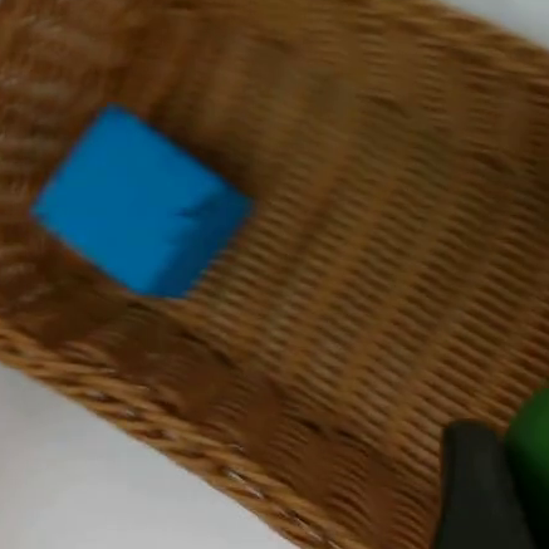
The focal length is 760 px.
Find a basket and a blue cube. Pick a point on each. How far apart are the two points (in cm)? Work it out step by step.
Basket: at (478, 216), depth ≈ 31.4 cm
Blue cube: at (128, 200), depth ≈ 27.2 cm
Offset across the image ≈ 13.1 cm
Depth offset = 31.4 − 27.2 = 4.2 cm
Distance = √(offset across the image² + depth offset²) = √(13.1² + 4.2²) = 13.8 cm
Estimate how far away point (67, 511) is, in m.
0.321
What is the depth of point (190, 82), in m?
0.331
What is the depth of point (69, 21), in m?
0.311
